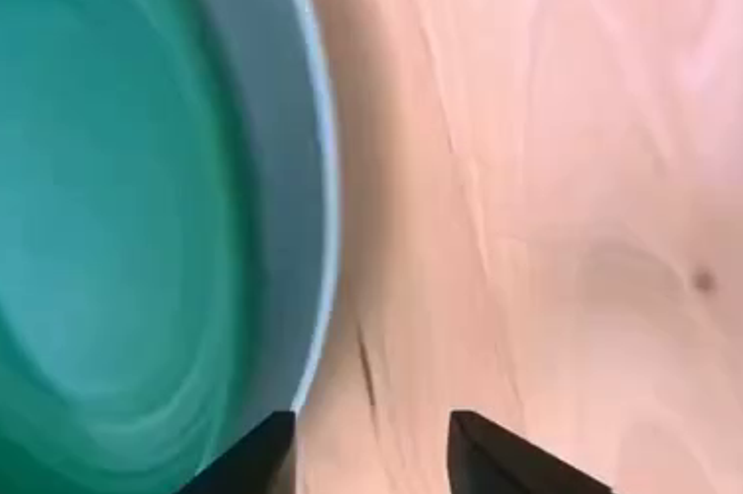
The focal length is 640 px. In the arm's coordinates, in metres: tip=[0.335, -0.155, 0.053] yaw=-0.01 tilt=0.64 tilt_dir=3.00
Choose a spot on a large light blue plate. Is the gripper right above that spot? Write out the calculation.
Large light blue plate: pixel (302, 201)
Going straight down, the gripper lands at: (497, 350)
Gap right in the picture: about -0.051 m
Gap up in the picture: about 0.033 m
Picture right, in the arm's axes = (cos(yaw), sin(yaw)) = (cos(-0.01), sin(-0.01)) = (1.000, -0.010)
Picture up, in the arm's axes = (-sin(yaw), cos(yaw)) = (0.010, 1.000)
Move = gap right * picture right + gap up * picture up = -0.051 * (1.000, -0.010) + 0.033 * (0.010, 1.000) = (-0.051, 0.034) m
New position = tip + move = (0.335, -0.155) + (-0.051, 0.034) = (0.284, -0.121) m
Distance to move = sqrt((-0.051)^2 + 0.034^2) = 0.061 m
Lined up (within 0.02 m)? 0.061 >= 0.02, so no
